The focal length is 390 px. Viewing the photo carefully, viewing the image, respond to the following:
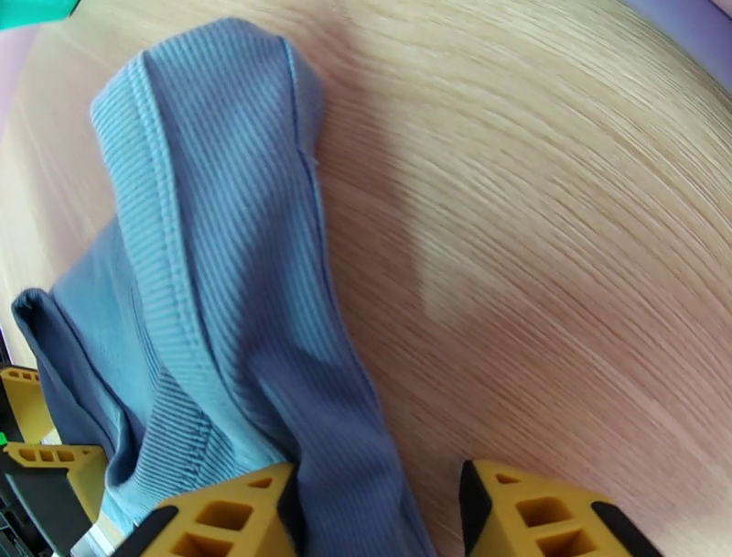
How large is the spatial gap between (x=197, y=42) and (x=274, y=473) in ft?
0.321

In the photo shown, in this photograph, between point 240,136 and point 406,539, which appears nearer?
point 240,136

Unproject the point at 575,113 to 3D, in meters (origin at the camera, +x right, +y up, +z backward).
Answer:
(0.043, 0.038, -0.069)

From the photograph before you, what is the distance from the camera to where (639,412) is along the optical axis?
72 mm

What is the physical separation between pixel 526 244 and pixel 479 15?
5.7 cm

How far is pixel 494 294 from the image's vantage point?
0.082m

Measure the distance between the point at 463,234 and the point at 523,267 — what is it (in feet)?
0.050

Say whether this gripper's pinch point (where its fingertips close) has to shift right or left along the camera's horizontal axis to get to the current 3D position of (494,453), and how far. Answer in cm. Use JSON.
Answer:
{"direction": "right", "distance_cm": 2.7}

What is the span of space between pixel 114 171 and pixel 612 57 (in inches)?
4.52

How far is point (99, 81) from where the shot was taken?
0.137 m

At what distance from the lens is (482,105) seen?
77 millimetres

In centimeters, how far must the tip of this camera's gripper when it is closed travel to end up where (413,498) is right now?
1.3

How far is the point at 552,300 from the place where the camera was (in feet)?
0.255

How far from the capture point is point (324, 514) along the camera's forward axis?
7.4 centimetres

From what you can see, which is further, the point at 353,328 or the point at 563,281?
the point at 353,328

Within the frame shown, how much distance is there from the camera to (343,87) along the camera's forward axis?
3.48 inches

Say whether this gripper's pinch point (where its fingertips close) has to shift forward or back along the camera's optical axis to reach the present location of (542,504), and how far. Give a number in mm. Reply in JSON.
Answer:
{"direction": "back", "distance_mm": 23}

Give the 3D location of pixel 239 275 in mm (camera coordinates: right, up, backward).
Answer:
(-26, 2, -68)

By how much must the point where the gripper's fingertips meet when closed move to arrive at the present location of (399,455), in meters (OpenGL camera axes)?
(0.003, 0.004, -0.007)

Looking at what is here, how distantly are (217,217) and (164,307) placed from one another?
22mm

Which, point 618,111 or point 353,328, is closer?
point 618,111

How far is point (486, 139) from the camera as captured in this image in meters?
0.078

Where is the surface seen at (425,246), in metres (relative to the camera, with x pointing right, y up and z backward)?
(0.010, 0.009, -0.087)

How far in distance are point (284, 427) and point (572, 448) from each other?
2.68 inches

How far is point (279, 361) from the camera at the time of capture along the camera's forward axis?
7.6cm
